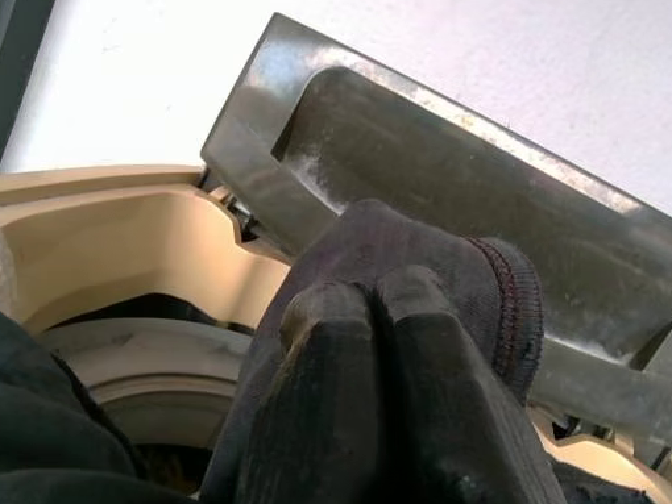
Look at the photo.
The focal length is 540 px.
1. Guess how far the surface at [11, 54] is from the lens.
642 mm
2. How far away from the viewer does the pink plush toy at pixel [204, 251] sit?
I'd need a view that shows the pink plush toy, and this one doesn't.
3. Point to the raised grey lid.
[465, 198]
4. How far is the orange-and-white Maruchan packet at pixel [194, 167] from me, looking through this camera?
This photo doesn't show any orange-and-white Maruchan packet.
